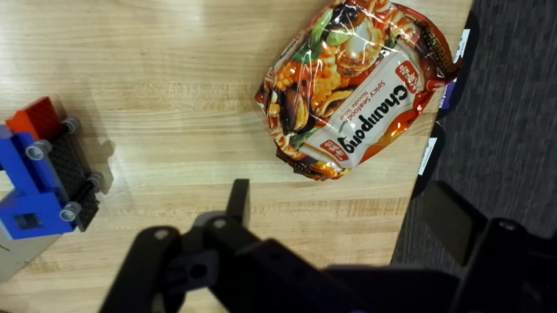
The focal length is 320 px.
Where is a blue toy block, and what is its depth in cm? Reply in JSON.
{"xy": [35, 187], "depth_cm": 24.0}
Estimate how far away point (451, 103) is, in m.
0.88
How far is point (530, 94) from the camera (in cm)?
157.0
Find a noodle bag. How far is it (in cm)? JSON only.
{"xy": [352, 87], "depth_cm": 25.7}
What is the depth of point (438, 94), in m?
0.32
